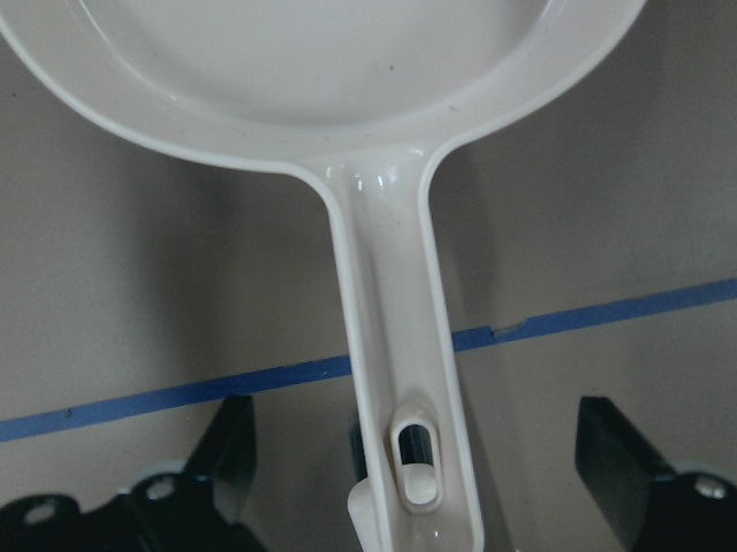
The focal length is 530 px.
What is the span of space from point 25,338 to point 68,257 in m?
0.041

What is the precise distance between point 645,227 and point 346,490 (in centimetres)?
18.4

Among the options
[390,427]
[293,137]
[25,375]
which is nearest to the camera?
[390,427]

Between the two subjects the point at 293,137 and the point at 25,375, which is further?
the point at 25,375

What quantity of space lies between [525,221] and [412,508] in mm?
131

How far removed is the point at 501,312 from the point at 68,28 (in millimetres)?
201

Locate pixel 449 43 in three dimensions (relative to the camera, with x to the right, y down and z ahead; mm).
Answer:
(31, -95, 218)

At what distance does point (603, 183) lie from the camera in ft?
0.784

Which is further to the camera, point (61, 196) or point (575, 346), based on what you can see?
point (575, 346)

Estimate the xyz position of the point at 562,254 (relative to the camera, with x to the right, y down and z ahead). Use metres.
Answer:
(0.086, -0.009, 0.242)

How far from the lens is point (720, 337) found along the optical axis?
0.254 m

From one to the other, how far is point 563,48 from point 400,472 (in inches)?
6.68

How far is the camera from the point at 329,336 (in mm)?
239

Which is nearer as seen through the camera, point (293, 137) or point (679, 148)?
point (293, 137)

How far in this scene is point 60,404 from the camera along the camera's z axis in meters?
0.234

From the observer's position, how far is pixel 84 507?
23.9cm

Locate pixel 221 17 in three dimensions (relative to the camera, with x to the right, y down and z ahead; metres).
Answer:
(-0.058, -0.098, 0.203)

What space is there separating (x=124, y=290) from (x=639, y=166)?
0.765ft

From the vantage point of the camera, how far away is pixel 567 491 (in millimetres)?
260

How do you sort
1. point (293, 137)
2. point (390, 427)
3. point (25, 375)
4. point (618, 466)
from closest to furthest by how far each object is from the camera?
point (618, 466), point (390, 427), point (293, 137), point (25, 375)

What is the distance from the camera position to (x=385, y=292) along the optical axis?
188mm

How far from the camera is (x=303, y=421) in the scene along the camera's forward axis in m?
0.243

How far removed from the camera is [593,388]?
0.253 m
